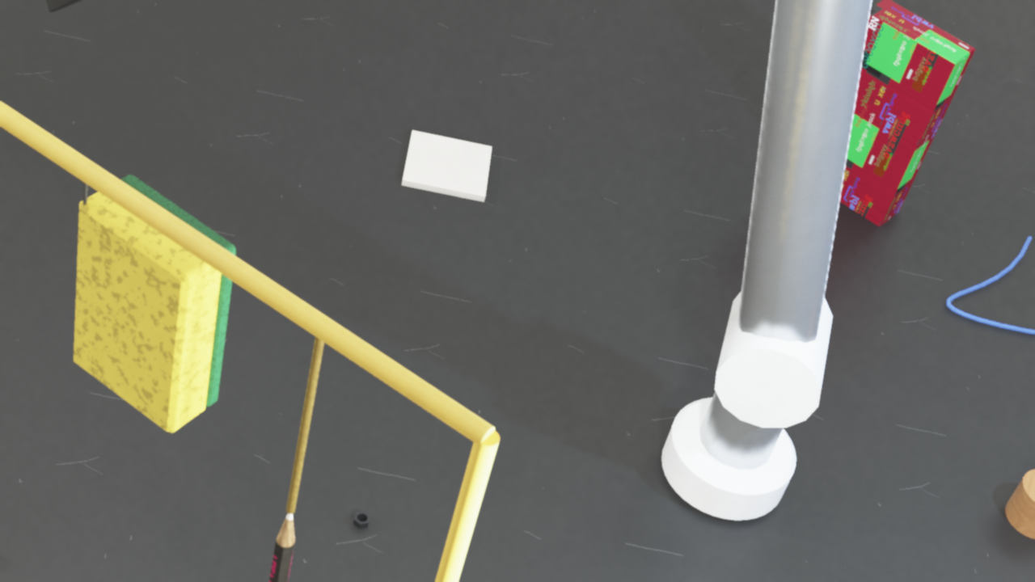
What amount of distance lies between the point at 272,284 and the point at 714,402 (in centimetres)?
58.4

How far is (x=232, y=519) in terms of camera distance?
1.028 m

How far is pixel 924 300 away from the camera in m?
1.334

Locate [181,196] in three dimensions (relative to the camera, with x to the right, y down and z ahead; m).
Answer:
(-0.256, -0.072, 1.242)

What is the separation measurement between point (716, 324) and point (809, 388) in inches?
9.35

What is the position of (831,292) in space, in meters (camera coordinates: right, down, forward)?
(0.254, 0.001, 1.317)

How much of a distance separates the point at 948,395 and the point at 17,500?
688mm

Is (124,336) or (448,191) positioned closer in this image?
(124,336)

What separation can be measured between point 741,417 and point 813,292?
0.104m

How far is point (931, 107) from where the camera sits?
1.311 metres

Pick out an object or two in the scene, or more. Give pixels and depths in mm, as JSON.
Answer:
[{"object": "box", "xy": [898, 107], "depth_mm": 1330}, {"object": "nut", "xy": [361, 516], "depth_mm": 1048}]

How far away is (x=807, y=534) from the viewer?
3.668ft

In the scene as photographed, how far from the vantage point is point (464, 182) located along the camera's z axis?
4.316ft

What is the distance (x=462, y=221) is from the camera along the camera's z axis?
128.7 centimetres

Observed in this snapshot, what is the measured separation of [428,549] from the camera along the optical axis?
1042mm

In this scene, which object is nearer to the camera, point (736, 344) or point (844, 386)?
point (736, 344)

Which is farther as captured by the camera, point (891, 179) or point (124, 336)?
point (891, 179)

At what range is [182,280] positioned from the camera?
1.901 ft
